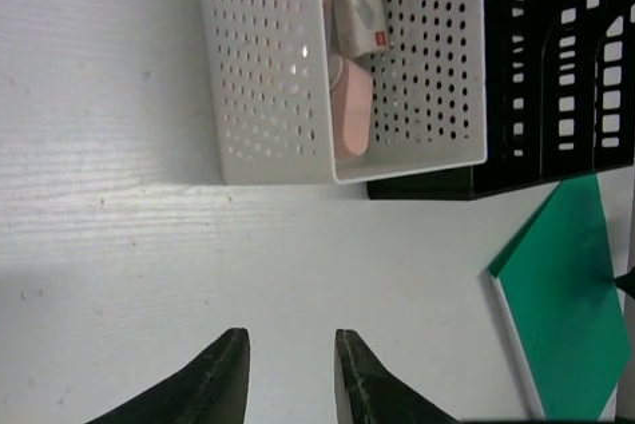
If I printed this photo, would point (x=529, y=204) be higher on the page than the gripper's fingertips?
Yes
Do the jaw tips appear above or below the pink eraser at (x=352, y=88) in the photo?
Below
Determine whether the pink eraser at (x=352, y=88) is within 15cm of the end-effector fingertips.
No
